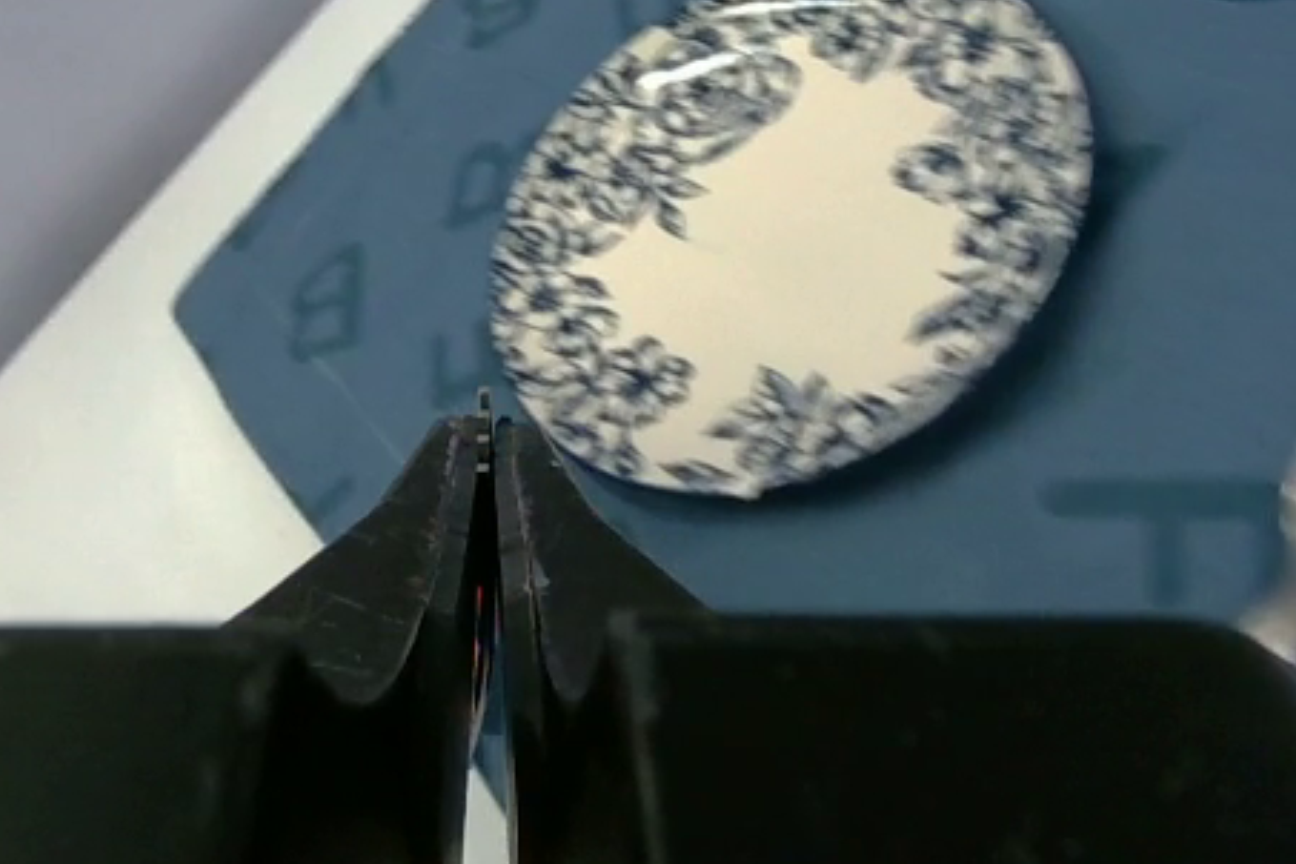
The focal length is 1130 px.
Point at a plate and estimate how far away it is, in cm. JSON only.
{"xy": [802, 204], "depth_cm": 39.3}
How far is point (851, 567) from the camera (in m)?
0.32
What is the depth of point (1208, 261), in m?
0.31
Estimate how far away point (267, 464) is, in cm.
49.8
